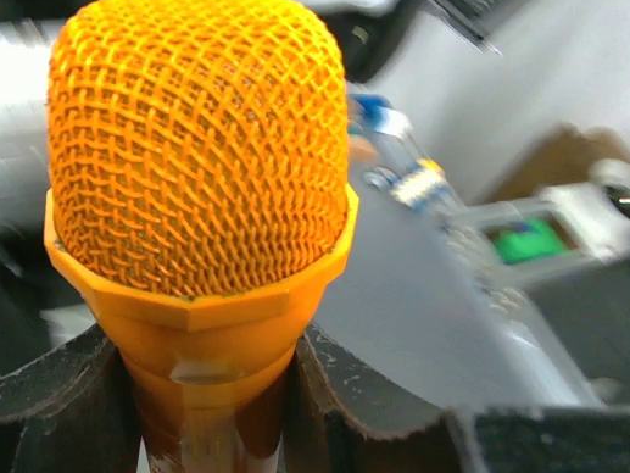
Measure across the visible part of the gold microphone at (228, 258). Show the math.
True size ~ 4.6 cm
Opposite edges: (50, 255), (344, 260)
Size in the image = sqrt((344 - 50)**2 + (260 - 255)**2) = 294 px
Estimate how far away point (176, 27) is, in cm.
6.8
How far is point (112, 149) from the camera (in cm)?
6.8
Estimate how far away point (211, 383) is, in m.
0.089
